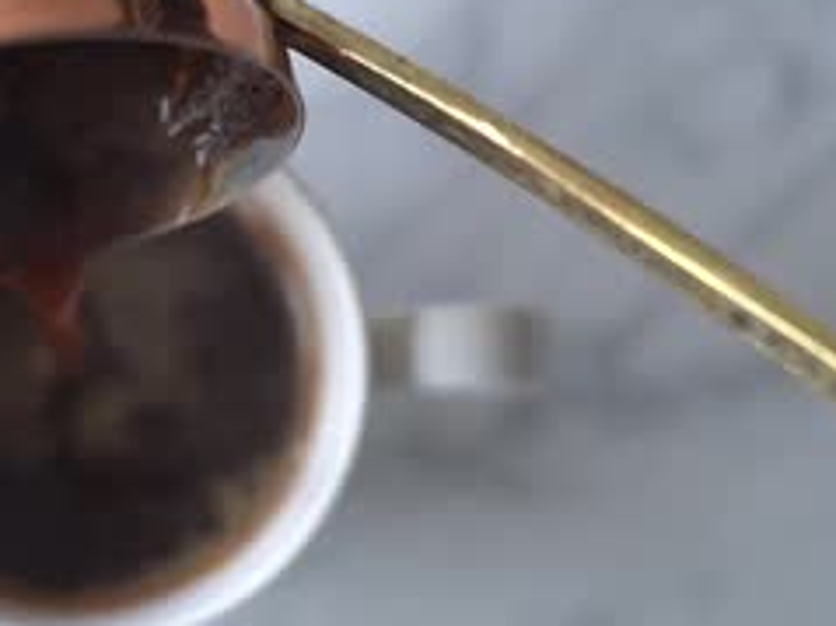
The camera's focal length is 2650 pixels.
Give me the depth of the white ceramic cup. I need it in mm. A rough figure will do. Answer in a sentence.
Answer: Measured from the camera, the white ceramic cup is 313 mm away.
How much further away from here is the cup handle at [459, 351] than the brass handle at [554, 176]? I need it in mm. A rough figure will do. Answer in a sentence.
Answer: The offset in depth of the cup handle at [459, 351] relative to the brass handle at [554, 176] is 48 mm.
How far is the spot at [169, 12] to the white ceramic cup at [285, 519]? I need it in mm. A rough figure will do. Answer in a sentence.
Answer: distance from the spot at [169, 12] to the white ceramic cup at [285, 519] is roughly 87 mm
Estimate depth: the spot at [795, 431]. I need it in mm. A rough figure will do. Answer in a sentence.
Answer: The estimated depth of the spot at [795, 431] from the camera is 345 mm.
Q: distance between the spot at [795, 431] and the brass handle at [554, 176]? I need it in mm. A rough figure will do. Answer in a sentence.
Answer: The spot at [795, 431] and the brass handle at [554, 176] are 99 mm apart.
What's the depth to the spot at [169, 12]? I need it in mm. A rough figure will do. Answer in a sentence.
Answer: The spot at [169, 12] lies at roughly 246 mm from the camera.
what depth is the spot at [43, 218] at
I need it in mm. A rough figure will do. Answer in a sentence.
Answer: The photo places the spot at [43, 218] at a depth of 301 mm.
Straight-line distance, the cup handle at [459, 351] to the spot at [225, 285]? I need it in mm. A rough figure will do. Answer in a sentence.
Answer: Going straight from the cup handle at [459, 351] to the spot at [225, 285] covers 44 mm.
